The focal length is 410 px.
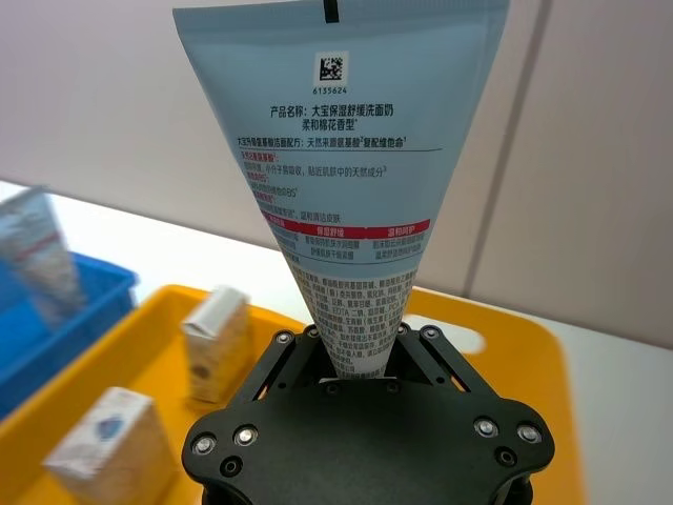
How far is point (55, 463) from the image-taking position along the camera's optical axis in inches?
9.85

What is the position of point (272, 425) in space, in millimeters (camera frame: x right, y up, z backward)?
(-17, -47, -110)

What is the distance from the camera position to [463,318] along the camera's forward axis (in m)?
0.384

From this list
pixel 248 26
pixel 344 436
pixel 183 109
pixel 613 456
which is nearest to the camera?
pixel 248 26

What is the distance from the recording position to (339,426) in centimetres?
10.9

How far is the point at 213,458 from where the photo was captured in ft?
0.336

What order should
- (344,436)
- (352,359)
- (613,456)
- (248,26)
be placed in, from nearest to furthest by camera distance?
1. (248,26)
2. (344,436)
3. (352,359)
4. (613,456)

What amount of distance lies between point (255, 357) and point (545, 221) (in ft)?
1.195

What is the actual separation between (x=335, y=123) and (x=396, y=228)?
29 millimetres

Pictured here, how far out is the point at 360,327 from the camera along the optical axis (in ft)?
0.398

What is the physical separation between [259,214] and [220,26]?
53.4 centimetres

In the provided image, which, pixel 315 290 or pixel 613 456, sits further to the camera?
pixel 613 456

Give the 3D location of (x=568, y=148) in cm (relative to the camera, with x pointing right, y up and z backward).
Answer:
(23.9, 10.6, -42.6)

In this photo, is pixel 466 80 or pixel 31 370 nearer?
pixel 466 80

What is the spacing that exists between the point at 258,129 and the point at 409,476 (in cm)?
8.7

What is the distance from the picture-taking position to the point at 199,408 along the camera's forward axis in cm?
40.3

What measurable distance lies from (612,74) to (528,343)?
26.2cm

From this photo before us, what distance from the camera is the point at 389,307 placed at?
119mm

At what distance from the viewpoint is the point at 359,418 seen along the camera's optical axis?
11.1 centimetres

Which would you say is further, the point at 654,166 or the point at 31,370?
the point at 654,166

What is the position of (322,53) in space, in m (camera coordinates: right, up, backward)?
(-0.003, 0.040, -0.083)

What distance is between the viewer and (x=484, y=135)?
0.447m

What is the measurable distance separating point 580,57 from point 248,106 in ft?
1.343
